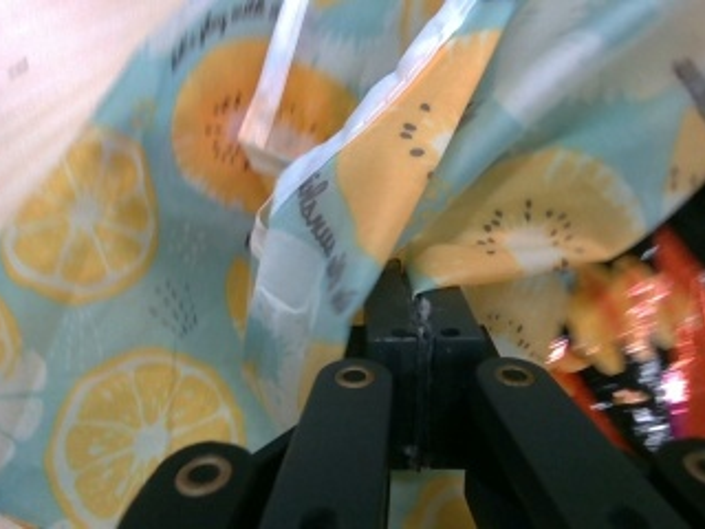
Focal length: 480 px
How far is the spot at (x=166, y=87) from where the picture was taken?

16.5 centimetres

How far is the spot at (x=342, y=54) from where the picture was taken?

16.2 centimetres

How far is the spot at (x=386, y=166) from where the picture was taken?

9.4 centimetres

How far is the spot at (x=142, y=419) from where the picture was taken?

14.9 centimetres

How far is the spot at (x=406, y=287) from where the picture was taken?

10.6 centimetres

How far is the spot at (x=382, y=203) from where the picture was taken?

9.4 centimetres

